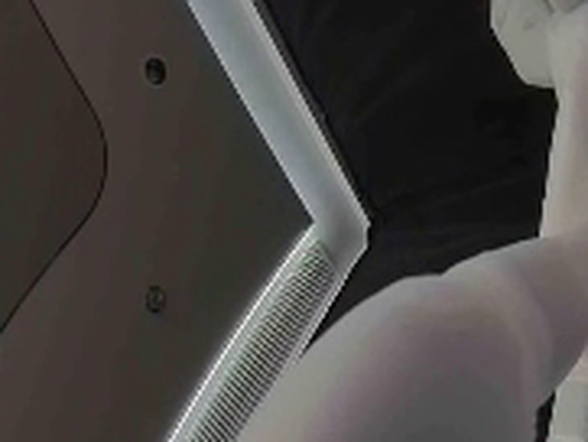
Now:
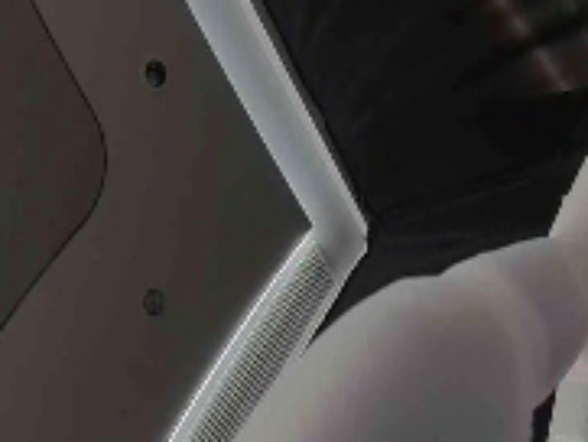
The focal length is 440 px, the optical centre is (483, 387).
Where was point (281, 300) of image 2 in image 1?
[282, 297]
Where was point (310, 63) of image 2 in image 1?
[310, 59]
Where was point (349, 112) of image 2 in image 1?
[349, 107]
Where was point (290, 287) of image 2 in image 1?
[292, 284]
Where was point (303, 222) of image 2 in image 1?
[304, 218]
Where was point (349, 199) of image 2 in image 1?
[350, 195]
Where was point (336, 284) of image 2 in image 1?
[336, 281]
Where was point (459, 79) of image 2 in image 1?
[460, 73]
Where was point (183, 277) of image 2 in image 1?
[184, 275]
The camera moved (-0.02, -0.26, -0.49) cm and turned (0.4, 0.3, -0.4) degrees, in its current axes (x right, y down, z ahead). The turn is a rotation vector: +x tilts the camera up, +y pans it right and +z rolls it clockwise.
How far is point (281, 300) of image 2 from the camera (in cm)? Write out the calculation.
Match in image 1: (282, 297)
Lens distortion: too large to triangulate
Estimated depth: about 129.4 cm
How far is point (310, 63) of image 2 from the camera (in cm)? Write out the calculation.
Match in image 1: (310, 59)
Lens distortion: too large to triangulate
Estimated depth: about 124.3 cm
